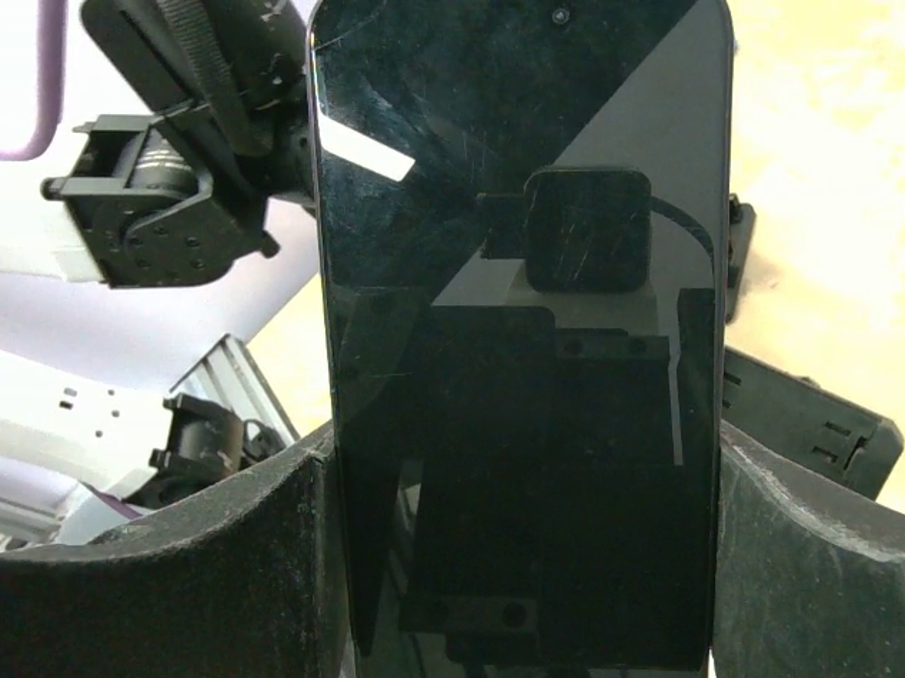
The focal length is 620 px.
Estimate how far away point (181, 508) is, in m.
0.084
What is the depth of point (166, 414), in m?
0.454
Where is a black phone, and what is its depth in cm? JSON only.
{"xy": [521, 120], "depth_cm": 10.3}
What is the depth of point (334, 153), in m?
0.105
